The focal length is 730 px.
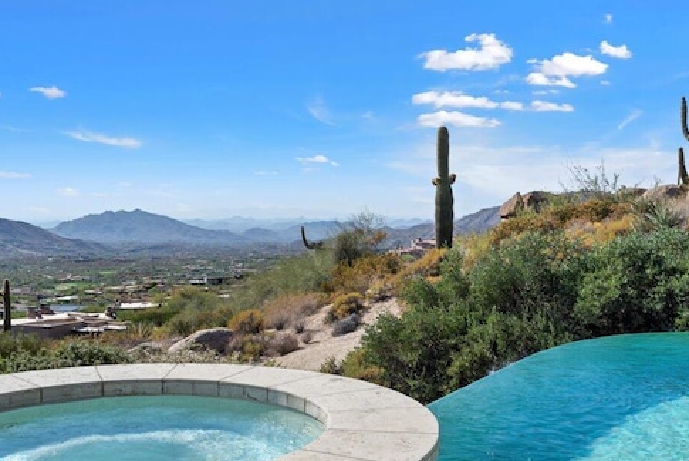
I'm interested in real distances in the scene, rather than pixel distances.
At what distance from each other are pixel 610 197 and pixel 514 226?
4.23m

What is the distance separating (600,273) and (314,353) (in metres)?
4.97

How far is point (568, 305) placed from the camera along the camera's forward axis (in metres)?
9.92

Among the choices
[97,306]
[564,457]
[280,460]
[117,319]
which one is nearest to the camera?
[280,460]

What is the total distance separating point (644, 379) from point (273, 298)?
511 inches

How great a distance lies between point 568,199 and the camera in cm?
2056

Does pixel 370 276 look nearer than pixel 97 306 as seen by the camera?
Yes

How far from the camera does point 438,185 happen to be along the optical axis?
18.5 m

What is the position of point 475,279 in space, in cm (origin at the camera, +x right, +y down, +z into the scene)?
(183, 69, 1014)

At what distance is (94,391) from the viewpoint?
669 centimetres

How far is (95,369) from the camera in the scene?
731cm

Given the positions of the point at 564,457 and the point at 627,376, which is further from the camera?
the point at 627,376

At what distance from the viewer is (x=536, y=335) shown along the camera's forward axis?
8.98 m

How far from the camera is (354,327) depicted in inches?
556

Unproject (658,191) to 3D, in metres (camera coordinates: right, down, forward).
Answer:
(8.15, -1.01, 18.79)

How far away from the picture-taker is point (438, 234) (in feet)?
60.5

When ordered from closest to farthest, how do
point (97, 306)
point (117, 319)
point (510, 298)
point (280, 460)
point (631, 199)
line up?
1. point (280, 460)
2. point (510, 298)
3. point (631, 199)
4. point (117, 319)
5. point (97, 306)

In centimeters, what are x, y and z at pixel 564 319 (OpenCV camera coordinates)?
(295, 119, 972)

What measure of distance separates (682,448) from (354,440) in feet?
8.36

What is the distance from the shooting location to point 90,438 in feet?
18.7

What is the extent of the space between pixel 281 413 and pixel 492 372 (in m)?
3.23

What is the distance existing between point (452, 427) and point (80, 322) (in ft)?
53.3

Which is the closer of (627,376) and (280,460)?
(280,460)
